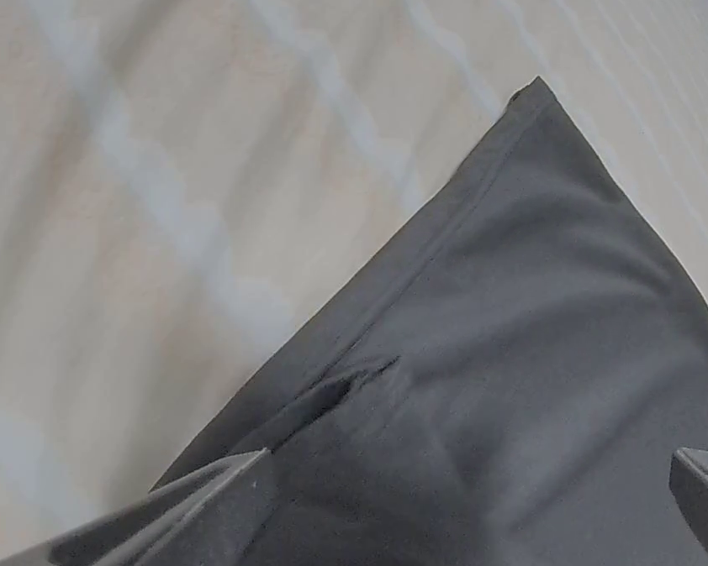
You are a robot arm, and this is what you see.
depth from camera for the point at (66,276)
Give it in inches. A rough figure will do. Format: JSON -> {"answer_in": 5}
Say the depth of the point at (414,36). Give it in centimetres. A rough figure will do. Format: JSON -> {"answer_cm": 19}
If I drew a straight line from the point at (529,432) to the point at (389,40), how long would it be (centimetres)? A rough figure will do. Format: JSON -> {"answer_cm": 18}
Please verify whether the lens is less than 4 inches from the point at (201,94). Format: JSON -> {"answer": false}
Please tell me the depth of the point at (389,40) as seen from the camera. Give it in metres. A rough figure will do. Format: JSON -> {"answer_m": 0.18}
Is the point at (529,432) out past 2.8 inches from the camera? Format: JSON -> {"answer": true}
